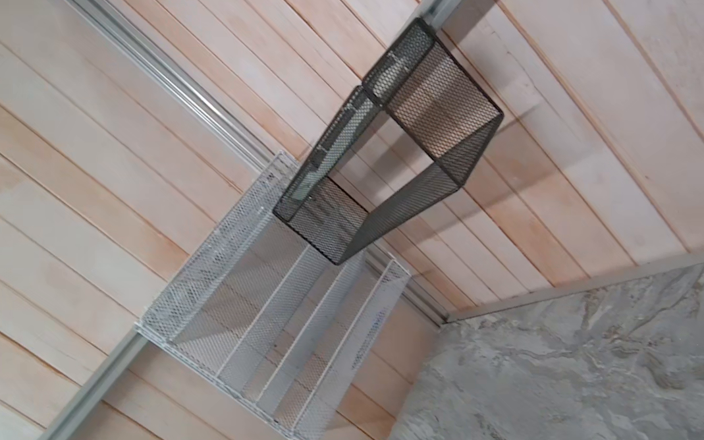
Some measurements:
Could you figure out which of the spot at (370,278) and the spot at (188,325) is farther away?
My answer is the spot at (370,278).
Which sits closer to the camera, the spot at (628,126) or the spot at (227,29), in this frame?
Closer: the spot at (628,126)
What's the range from the camera to the spot at (123,190)?
Roughly 30.0 in.
